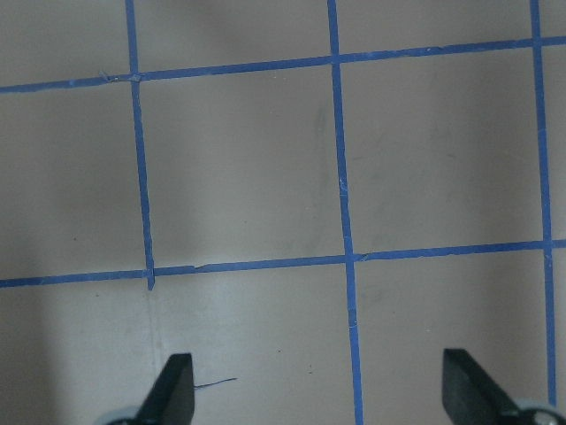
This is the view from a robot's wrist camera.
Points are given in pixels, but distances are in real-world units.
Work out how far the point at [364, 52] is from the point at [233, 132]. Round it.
About 18 centimeters apart.
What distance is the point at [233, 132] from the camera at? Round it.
It's roughly 50 centimeters from the lens.
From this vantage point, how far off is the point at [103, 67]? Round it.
The point at [103, 67] sits about 50 centimeters away.
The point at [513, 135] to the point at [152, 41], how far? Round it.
Around 45 centimeters, point to point.
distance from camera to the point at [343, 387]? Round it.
The depth is 51 centimeters.
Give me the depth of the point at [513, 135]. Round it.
49 centimeters, roughly.
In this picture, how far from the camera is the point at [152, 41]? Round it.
About 50 centimeters from the camera.
